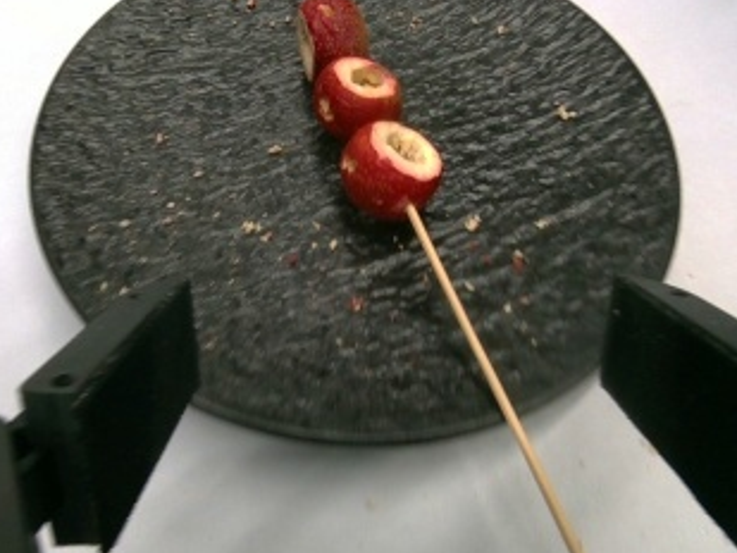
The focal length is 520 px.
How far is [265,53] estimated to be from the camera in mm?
195

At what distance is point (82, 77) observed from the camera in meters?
0.169

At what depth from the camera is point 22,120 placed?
7.37 inches

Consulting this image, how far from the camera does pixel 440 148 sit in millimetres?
186

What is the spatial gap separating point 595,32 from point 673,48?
0.061 m

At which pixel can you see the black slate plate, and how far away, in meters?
(137, 168), 0.162 meters

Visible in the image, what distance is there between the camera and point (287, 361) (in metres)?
0.138

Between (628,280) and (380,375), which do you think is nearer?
(628,280)

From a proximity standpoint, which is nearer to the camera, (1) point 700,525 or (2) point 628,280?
(2) point 628,280

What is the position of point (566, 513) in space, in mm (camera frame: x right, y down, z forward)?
(54, 66, 145)

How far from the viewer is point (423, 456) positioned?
0.147m

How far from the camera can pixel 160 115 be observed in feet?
0.571

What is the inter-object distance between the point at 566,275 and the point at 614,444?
0.168 feet

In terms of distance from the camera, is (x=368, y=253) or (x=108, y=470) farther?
(x=368, y=253)

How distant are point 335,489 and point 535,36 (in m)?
0.180

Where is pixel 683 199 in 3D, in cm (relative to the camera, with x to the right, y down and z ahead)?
(11.7, -2.9, 19.7)

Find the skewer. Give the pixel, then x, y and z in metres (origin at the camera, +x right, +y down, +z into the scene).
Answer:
(490, 382), at (0.031, 0.027, 0.133)

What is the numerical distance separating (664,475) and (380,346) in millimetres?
90

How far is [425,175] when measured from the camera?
15.7cm
